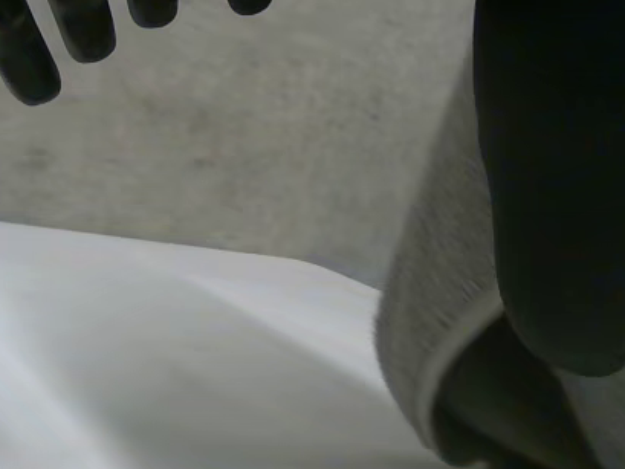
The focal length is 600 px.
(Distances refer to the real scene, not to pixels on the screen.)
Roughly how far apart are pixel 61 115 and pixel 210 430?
0.464 m

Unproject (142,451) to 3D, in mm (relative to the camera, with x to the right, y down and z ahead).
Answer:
(-67, 86, 231)

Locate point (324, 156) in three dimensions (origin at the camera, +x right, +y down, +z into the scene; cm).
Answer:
(1.7, -11.6, 90.1)

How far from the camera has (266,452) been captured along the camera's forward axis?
0.259 meters

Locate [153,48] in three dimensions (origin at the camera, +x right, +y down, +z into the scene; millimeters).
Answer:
(-180, -211, 667)

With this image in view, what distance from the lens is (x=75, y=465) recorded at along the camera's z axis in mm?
210

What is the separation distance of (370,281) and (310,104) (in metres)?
0.354

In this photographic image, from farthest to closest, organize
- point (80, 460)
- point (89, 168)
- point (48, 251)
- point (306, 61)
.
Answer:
point (306, 61), point (89, 168), point (48, 251), point (80, 460)

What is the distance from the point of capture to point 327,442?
0.287 meters

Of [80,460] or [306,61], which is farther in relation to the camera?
[306,61]

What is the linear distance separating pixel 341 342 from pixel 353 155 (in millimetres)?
513

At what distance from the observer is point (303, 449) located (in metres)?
0.273

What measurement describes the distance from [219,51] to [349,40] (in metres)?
0.227

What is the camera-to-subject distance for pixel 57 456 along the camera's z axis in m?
0.211

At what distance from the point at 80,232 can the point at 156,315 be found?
0.285 metres

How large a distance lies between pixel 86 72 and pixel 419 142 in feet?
1.972

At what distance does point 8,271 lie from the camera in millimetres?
417

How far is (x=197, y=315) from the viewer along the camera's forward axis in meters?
0.448

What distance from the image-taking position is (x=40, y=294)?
386 mm

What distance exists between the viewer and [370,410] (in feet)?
1.141

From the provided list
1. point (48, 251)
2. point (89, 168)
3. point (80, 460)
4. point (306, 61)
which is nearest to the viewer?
point (80, 460)

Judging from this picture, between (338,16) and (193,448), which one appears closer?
(193,448)

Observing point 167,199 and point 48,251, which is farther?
point 167,199
